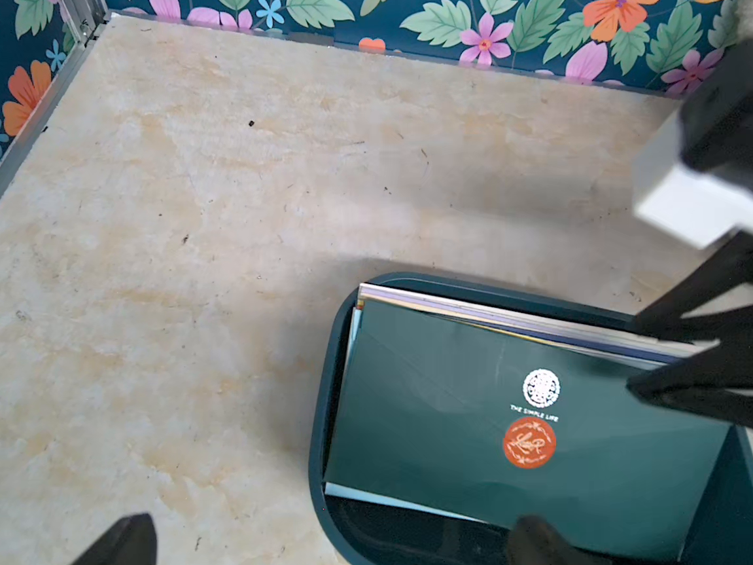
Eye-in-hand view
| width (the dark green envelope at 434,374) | 10.0 cm |
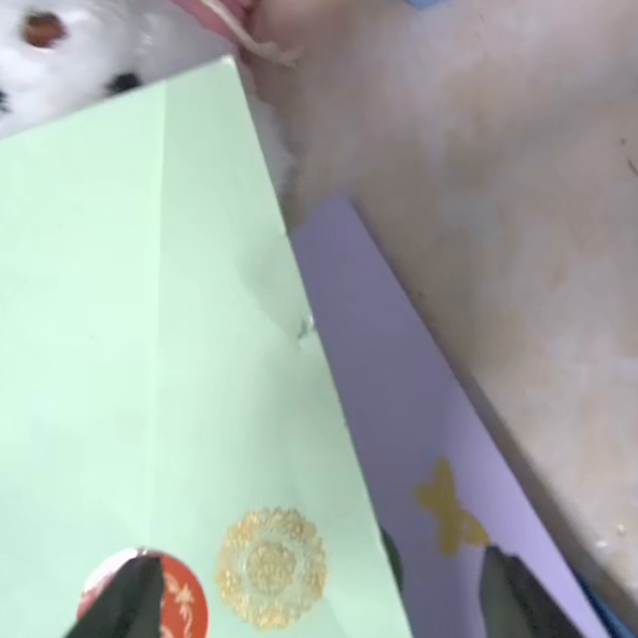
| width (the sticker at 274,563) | 2.4 cm |
